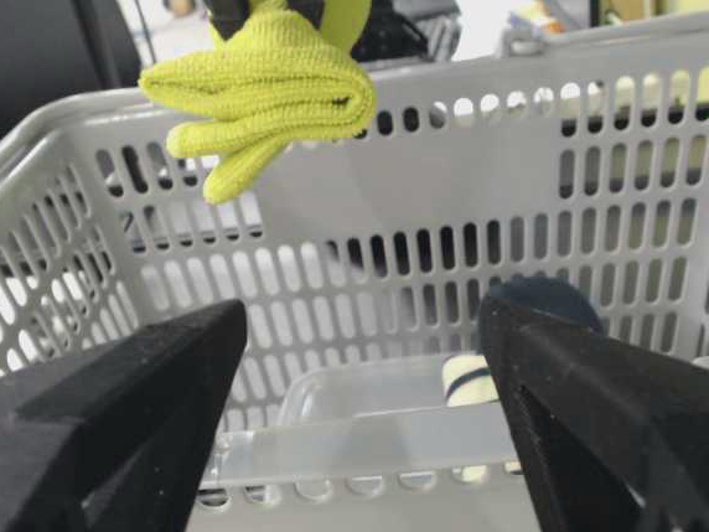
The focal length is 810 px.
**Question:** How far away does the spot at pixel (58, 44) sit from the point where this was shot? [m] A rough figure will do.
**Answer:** 0.97 metres

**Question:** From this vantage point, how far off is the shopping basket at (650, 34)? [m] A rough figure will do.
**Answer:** 0.44 metres

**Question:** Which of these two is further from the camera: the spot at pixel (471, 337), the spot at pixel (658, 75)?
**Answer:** The spot at pixel (471, 337)

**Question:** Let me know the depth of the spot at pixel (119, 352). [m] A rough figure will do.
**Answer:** 0.11 metres

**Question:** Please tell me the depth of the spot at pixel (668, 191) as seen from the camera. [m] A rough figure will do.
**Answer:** 0.48 metres

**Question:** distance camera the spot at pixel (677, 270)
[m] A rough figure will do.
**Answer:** 0.52 metres

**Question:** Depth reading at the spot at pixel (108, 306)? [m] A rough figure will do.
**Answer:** 0.49 metres

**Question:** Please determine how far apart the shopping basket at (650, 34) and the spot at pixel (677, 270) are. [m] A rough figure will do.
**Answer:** 0.16 metres

